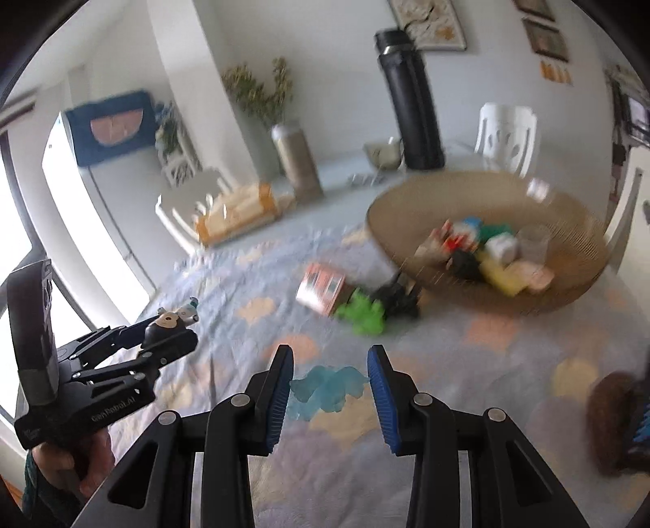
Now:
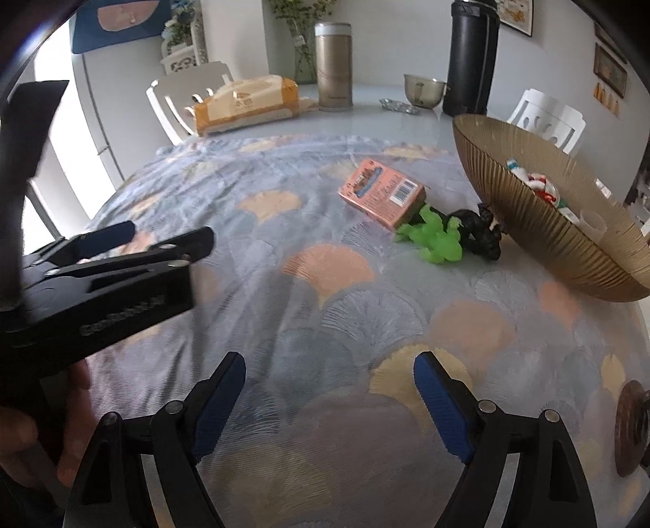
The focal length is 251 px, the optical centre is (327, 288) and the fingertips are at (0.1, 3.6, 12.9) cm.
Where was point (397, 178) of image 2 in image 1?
[327, 276]
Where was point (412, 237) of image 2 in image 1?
[347, 318]
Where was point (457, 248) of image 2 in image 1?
[379, 321]
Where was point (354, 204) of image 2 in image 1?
[307, 301]
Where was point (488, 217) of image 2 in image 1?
[403, 283]
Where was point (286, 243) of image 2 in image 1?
[264, 339]
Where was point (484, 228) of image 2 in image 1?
[402, 294]
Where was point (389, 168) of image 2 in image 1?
[324, 268]
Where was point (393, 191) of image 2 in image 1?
[326, 286]
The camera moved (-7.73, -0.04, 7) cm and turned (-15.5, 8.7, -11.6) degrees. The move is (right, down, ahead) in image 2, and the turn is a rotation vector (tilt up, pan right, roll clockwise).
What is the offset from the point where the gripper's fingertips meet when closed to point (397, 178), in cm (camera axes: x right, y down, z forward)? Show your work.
In image 1: (327, 276)
Lens distortion: significant, but it mostly cancels in the depth
Without the rotation = (327, 276) rotated by (15.5, -8.7, 11.6) degrees = (297, 201)
Parallax in x = 297 − 397 = -100 px
Pixels from centre = 297 − 327 = -30 px
Depth = (focal length × move right − pixels from centre × move ahead) / parallax = (251 × (-7.73) − (-30) × 7) / (-100) = (-1940.23 − (-210)) / (-100) = -1730.23 / (-100) = 17.3 cm
Right of the camera ≈ 5.3 cm
Down from the camera ≈ -8.4 cm
Offset = (right, down, depth) − fingertips = (5.3, -8.4, 17.3) − (0.1, 3.6, 12.9) = (5.2, -12.0, 4.4) cm
Would the fingertips close on that exact spot? no
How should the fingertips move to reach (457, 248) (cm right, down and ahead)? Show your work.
In image 1: (379, 321)
Lens distortion: too large to triangulate
Depth ≈ 14.6 cm
Right of the camera ≈ 8.4 cm
Down from the camera ≈ -2.6 cm
Offset = (right, down, depth) − fingertips = (8.4, -2.6, 14.6) − (0.1, 3.6, 12.9) = (8.3, -6.2, 1.7) cm
Would the fingertips close on that exact spot? no
